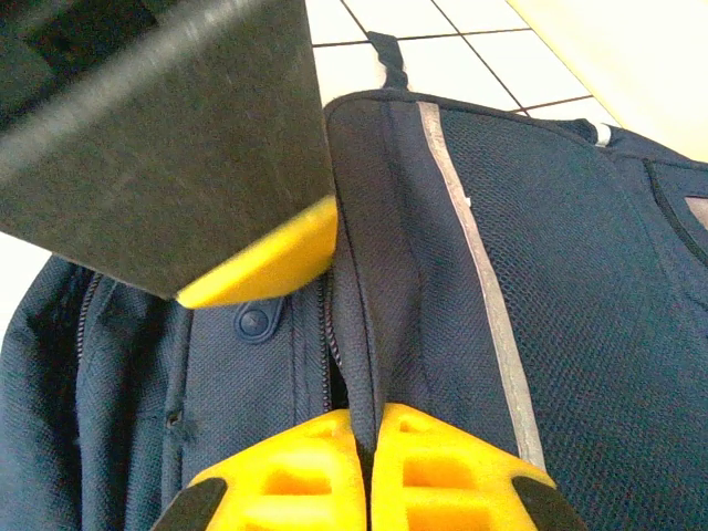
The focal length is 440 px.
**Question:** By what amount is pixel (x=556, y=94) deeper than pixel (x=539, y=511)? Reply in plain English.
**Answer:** 344 mm, approximately.

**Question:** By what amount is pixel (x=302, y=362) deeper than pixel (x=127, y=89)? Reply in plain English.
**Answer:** 65 mm, approximately.

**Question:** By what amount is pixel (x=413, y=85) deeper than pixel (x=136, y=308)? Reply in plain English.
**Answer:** 202 mm, approximately.

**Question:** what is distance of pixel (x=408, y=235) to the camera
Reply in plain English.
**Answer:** 151 mm, roughly.

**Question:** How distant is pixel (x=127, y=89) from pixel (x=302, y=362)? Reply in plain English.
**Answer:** Approximately 82 mm.

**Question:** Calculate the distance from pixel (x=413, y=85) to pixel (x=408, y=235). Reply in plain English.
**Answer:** Around 240 mm, point to point.

